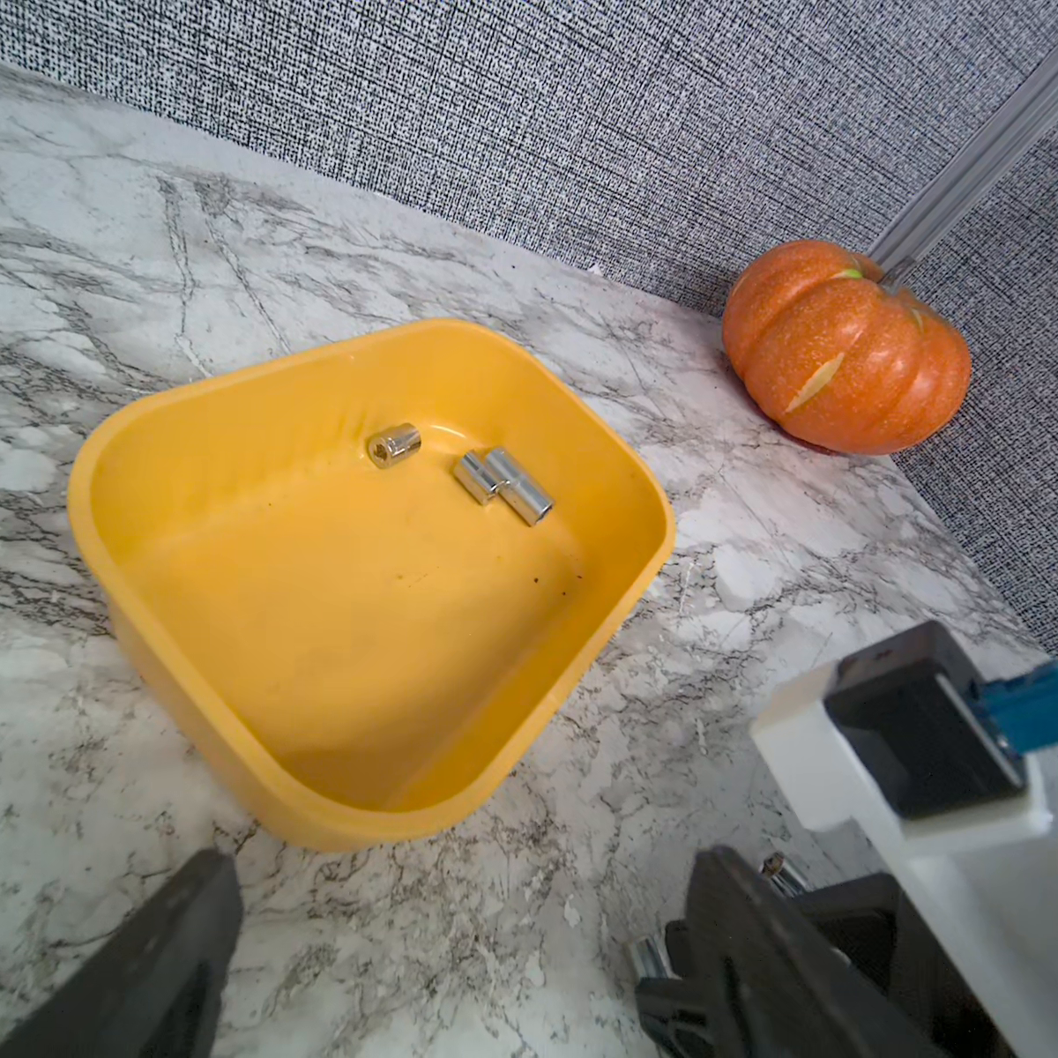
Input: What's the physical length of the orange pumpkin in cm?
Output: Roughly 20.6 centimetres.
